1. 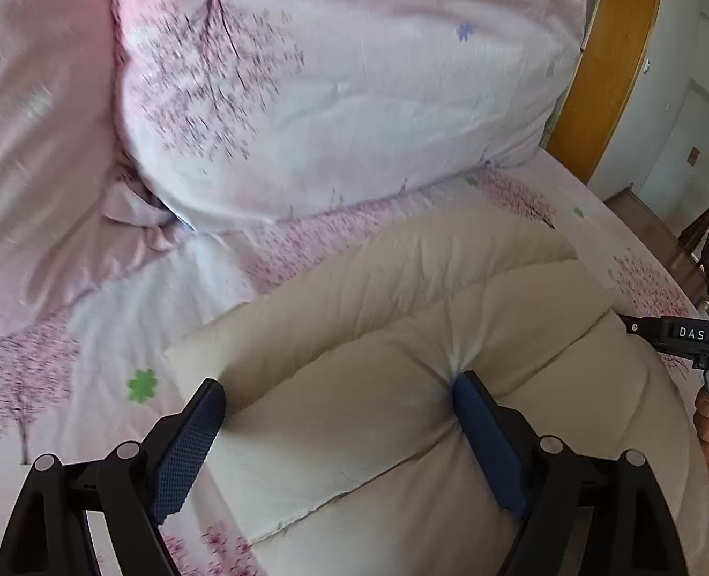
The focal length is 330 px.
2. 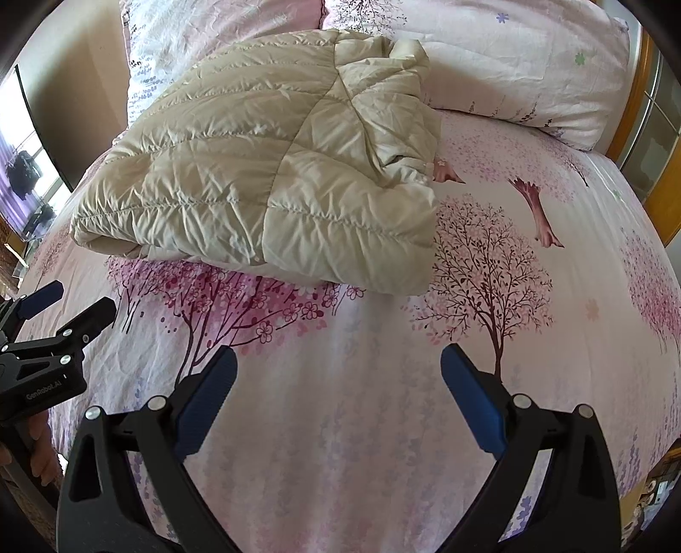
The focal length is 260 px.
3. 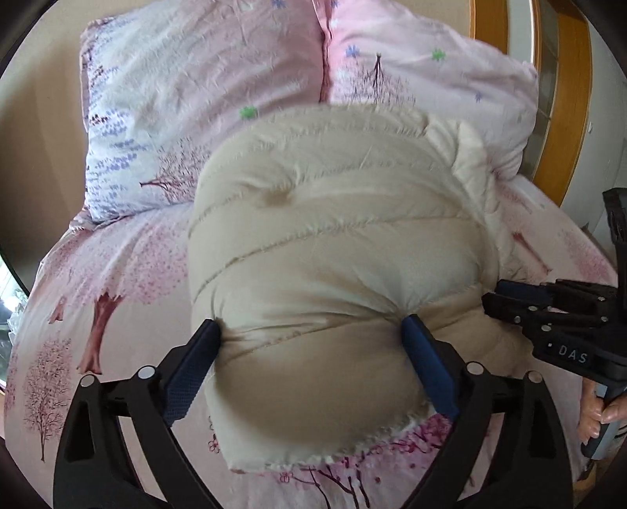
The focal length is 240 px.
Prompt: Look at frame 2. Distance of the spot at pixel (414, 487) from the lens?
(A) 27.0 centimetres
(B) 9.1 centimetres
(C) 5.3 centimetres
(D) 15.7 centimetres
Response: B

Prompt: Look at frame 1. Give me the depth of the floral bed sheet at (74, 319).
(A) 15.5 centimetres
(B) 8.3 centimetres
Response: A

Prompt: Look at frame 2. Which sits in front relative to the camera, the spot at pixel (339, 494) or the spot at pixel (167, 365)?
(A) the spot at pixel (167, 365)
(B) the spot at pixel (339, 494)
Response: B

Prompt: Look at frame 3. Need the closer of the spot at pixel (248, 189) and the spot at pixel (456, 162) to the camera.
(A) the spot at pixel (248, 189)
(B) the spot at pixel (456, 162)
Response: A

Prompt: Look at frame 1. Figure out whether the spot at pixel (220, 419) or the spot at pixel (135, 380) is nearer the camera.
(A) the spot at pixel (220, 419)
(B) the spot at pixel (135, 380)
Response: A

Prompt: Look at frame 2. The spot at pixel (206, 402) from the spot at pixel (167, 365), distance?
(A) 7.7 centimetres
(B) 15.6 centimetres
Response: A

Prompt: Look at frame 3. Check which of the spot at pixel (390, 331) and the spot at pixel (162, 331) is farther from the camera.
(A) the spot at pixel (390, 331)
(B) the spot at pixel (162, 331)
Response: B

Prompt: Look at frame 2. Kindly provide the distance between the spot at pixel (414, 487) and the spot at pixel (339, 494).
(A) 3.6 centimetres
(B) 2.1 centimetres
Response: A

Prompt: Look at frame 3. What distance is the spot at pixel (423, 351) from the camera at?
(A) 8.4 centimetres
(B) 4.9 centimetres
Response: A

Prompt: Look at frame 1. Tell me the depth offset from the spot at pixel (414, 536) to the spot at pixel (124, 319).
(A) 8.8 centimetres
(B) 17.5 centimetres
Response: A

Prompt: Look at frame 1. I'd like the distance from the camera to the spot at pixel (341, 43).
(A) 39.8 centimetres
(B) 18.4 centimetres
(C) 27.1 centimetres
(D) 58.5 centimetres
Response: B

